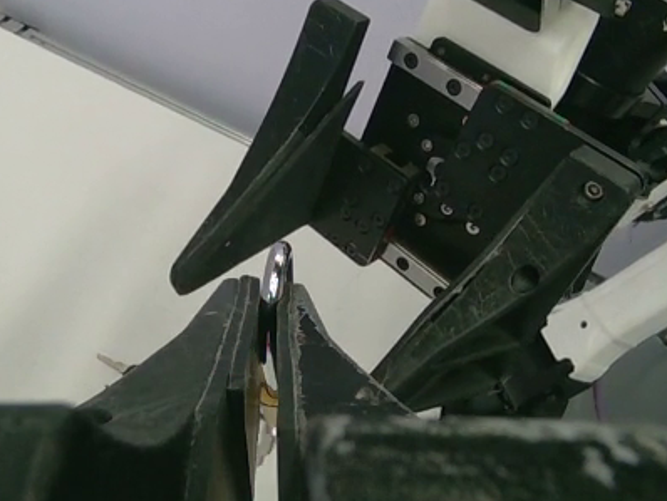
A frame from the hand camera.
### 40 cm: is the point at (x=108, y=161) farther than that from the camera? (Y/N)
Y

### 17 cm: is the point at (x=421, y=339) farther than that from the camera? (Y/N)
Y

### 30 cm: is the point at (x=47, y=165) farther than that from the camera? (Y/N)
Y

### 30 cm: is the point at (x=317, y=263) farther than that from the camera? (Y/N)
Y

